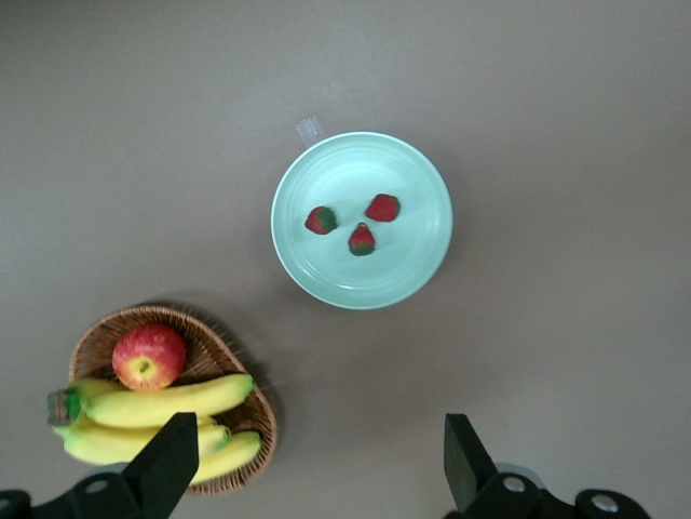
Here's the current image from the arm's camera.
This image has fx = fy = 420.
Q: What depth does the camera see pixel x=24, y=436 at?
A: 0.558 m
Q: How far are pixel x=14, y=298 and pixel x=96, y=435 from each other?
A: 0.204 m
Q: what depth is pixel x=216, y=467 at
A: 0.513 m
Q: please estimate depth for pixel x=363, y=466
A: 0.580 m
